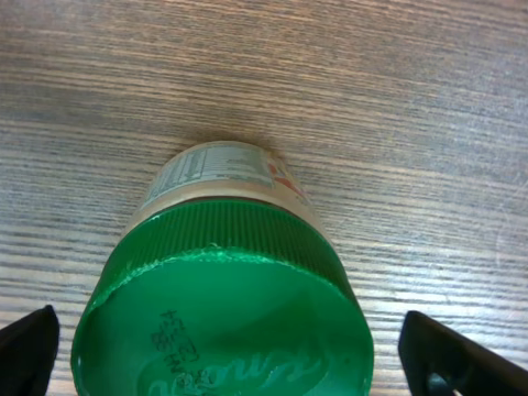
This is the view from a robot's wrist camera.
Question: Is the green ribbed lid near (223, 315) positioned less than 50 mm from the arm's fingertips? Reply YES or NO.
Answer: YES

